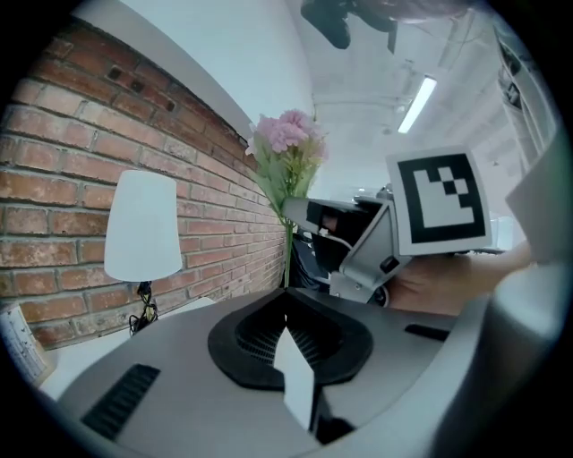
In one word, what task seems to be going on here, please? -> Arranging
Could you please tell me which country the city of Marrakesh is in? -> Morocco
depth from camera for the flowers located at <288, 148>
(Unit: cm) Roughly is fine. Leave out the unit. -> 15
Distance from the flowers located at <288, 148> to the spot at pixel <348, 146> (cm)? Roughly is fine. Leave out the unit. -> 357
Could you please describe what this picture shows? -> A fisheye view shows pink flowers with green stems near a hand-held gripper device with a black-and-white square marker, beside a white lamp and a red brick wall.
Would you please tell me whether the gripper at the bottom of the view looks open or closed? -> It's hard to tell.
